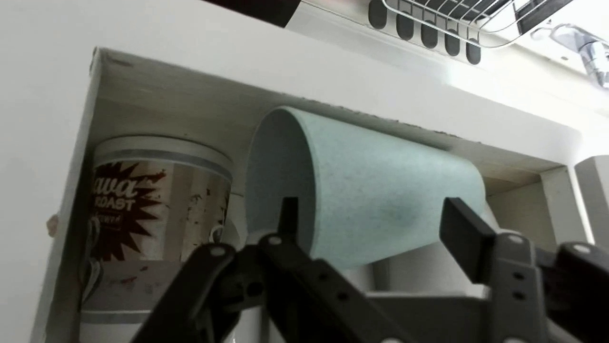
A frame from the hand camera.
What is the distance between the camera and the spot at (x=386, y=29)? In meters, please. Tell me briefly.

Depth: 0.658 m.

What's the camera's distance to the spot at (x=350, y=247)? In meters, please. Tell me briefly.

0.156 m from the camera.

Please give distance of the greenish cup near (x=380, y=188) from the printed mug near (x=157, y=200). In meters, please. Answer in a sentence.

I'd say 0.122 m.

depth from camera for the printed mug near (x=157, y=200)
In meters, please. Answer in a sentence.

It's roughly 0.195 m from the lens.

When you look at this picture and think about how far things are from the camera, which would you say is nearer, the greenish cup near (x=380, y=188) or the spot at (x=73, y=105)? Tell me briefly.

Closer: the spot at (x=73, y=105)

